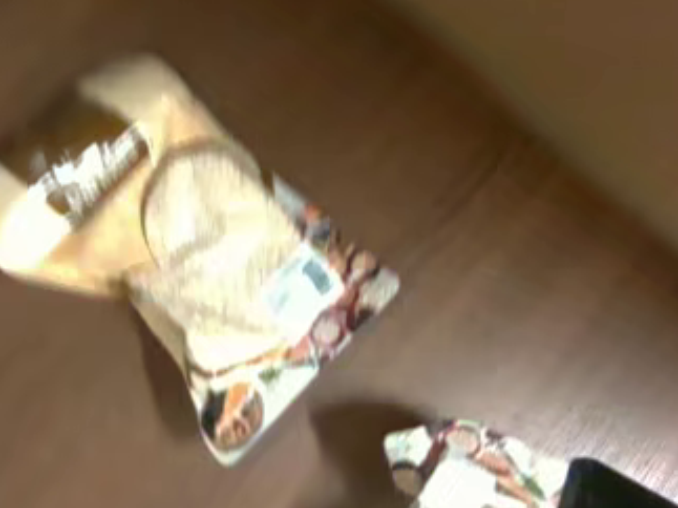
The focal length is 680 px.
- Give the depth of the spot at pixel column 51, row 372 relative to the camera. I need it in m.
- 0.381 meters
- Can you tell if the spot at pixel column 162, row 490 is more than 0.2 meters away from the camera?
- yes
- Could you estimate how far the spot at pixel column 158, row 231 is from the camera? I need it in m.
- 0.395 meters
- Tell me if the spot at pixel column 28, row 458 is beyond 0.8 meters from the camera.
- no
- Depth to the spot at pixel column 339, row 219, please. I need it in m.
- 0.439 meters
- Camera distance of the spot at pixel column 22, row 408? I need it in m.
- 0.373 meters
